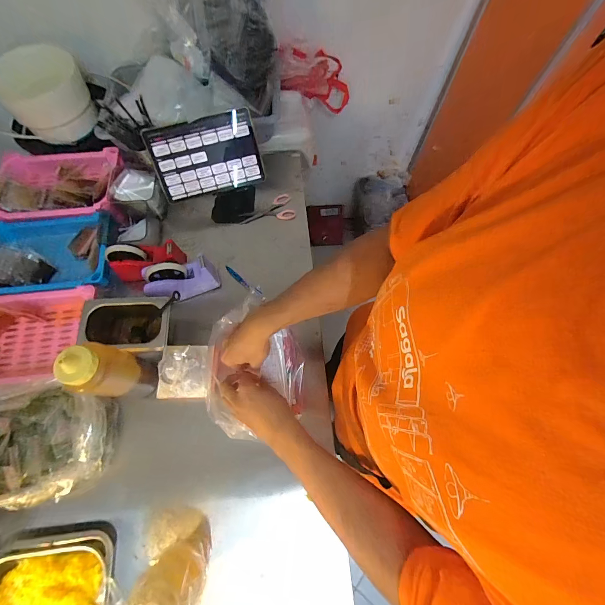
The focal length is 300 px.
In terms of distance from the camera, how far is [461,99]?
1026 mm

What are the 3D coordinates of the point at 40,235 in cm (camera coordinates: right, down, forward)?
(-62.3, -15.8, 71.6)

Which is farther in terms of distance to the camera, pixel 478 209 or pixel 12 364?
pixel 12 364

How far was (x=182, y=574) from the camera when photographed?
0.433 m

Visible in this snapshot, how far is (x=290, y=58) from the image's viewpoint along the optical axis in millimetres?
770

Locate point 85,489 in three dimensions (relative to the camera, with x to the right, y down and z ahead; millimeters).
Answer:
(-413, 356, 575)

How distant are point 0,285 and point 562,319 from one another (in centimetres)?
94.8

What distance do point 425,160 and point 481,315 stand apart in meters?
1.171

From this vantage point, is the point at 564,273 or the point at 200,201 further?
the point at 200,201

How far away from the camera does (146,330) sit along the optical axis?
686 mm

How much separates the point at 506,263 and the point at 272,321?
323mm

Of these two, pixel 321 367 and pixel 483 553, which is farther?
pixel 321 367

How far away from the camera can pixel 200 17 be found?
679 millimetres

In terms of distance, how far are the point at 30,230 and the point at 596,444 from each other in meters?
0.995

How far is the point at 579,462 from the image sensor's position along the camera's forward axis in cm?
14.8

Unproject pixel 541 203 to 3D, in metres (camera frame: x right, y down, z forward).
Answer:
(0.148, -0.061, 0.186)

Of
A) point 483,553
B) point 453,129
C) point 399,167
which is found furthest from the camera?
point 399,167

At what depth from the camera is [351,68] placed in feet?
3.082

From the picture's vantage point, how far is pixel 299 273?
929 millimetres

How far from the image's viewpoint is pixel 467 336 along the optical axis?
8.33 inches

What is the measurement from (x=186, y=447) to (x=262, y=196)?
2.475 feet

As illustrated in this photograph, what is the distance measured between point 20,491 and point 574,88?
84.8 centimetres

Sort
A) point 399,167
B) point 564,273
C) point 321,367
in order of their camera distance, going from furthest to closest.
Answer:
point 399,167 > point 321,367 > point 564,273
